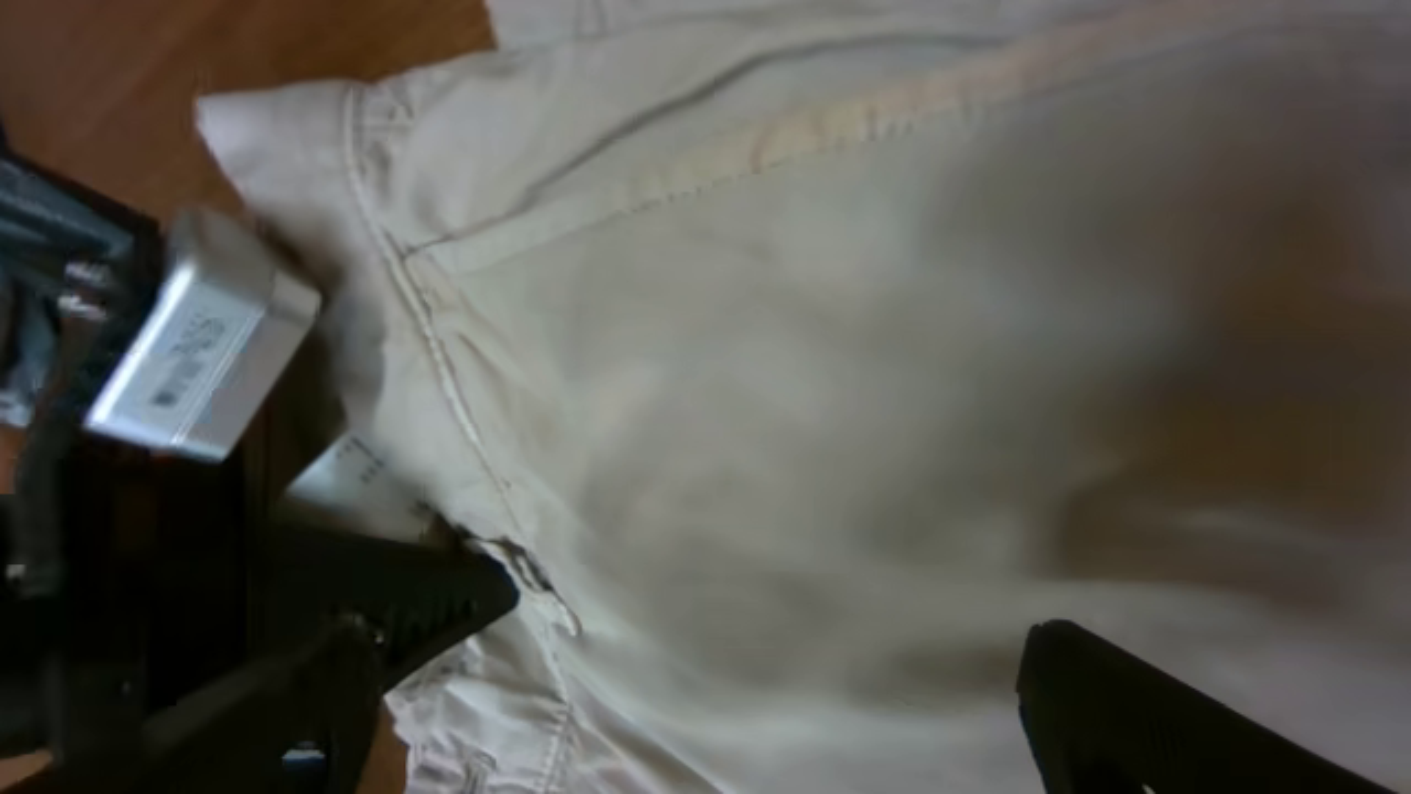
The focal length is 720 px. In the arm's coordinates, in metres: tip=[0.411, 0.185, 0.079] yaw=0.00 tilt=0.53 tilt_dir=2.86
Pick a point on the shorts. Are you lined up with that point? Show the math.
Shorts: at (882, 376)
Spot straight below the gripper: (873, 462)
Offset right in the image ≈ 0.000 m
Offset up in the image ≈ 0.020 m
Image right, in the arm's axes = (cos(yaw), sin(yaw)) = (cos(0.00), sin(0.00)) = (1.000, 0.000)
Image up, in the arm's axes = (-sin(yaw), cos(yaw)) = (0.000, 1.000)
Move = offset right · image right + offset up · image up = 0.000 · (1.000, 0.000) + 0.020 · (0.000, 1.000) = (0.000, 0.020) m
Target = tip + move = (0.411, 0.185) + (0.000, 0.020) = (0.411, 0.205) m
Distance to move = √(0.000² + 0.020²) = 0.02000 m
Lined up (within 0.02 m)? 0.02000 ≥ 0.02, so no
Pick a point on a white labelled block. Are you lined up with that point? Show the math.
White labelled block: at (199, 331)
Spot straight below the gripper: (873, 462)
Offset right in the image ≈ -0.108 m
Offset up in the image ≈ 0.033 m
Image right, in the arm's axes = (cos(yaw), sin(yaw)) = (cos(0.00), sin(0.00)) = (1.000, 0.000)
Image up, in the arm's axes = (-sin(yaw), cos(yaw)) = (0.000, 1.000)
Move = offset right · image right + offset up · image up = -0.108 · (1.000, 0.000) + 0.033 · (0.000, 1.000) = (-0.108, 0.033) m
Target = tip + move = (0.411, 0.185) + (-0.108, 0.033) = (0.303, 0.218) m
Distance to move = √((-0.108)² + 0.033²) = 0.113 m
Lined up (within 0.02 m)? 0.113 ≥ 0.02, so no
